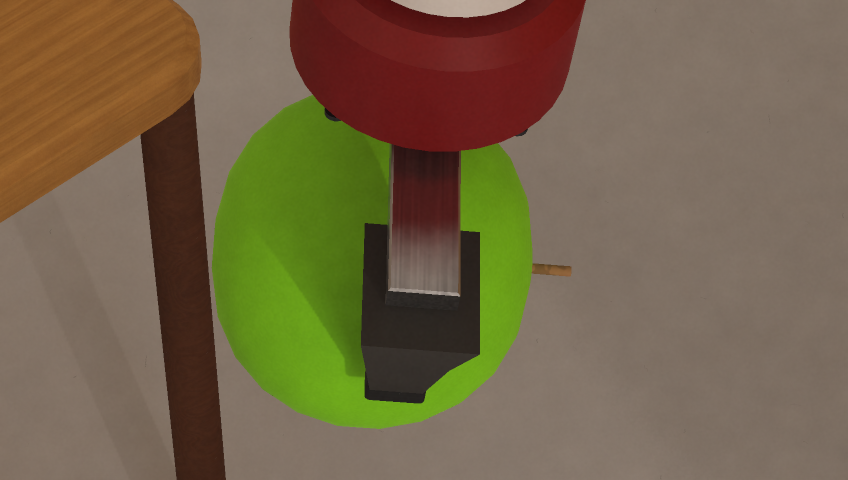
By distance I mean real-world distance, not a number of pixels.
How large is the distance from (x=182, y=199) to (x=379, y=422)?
2.274 feet

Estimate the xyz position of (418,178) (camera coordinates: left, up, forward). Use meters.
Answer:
(0.001, 0.013, 0.539)

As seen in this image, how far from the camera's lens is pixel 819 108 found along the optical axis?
187.1 cm

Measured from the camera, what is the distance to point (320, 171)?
1.909 ft

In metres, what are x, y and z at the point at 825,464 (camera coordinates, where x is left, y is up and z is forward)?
(-0.257, -0.143, 1.640)

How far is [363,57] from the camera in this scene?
521mm

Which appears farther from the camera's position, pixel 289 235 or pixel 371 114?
pixel 289 235

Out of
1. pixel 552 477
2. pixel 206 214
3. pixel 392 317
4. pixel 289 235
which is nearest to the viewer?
pixel 392 317

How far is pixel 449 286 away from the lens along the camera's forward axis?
522mm

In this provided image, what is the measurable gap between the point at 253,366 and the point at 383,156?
6.1 centimetres

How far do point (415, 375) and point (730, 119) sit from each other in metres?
1.33

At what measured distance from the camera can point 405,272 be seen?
0.52m

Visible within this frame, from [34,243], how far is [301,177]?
121.5 centimetres

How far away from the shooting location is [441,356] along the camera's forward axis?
1.730 ft

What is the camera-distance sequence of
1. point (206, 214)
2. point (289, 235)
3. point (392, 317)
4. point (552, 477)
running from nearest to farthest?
1. point (392, 317)
2. point (289, 235)
3. point (552, 477)
4. point (206, 214)

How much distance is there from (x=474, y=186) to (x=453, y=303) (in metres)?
0.07

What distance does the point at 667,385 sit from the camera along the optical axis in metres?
1.69

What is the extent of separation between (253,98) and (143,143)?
0.61 meters

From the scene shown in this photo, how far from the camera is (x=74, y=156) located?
1192 millimetres

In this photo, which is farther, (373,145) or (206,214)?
(206,214)

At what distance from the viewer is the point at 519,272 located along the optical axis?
59.8cm

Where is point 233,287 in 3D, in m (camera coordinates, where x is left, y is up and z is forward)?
(0.044, -0.011, 0.593)

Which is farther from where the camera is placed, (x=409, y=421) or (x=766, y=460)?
(x=766, y=460)
